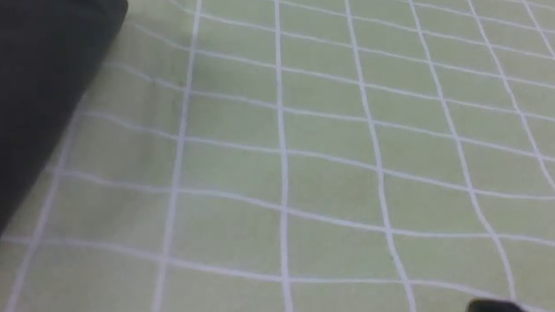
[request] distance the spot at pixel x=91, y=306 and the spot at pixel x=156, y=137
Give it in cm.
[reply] 10.5 centimeters or so.
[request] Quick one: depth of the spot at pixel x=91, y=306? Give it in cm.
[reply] I'd estimate 28.1 centimeters.
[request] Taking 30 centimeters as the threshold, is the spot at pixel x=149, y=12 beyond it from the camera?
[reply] yes
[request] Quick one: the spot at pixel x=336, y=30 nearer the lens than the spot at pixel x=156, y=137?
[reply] no
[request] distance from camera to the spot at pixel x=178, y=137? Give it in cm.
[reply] Looks like 37.0 centimeters.
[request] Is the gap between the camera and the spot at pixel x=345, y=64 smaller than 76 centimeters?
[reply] yes
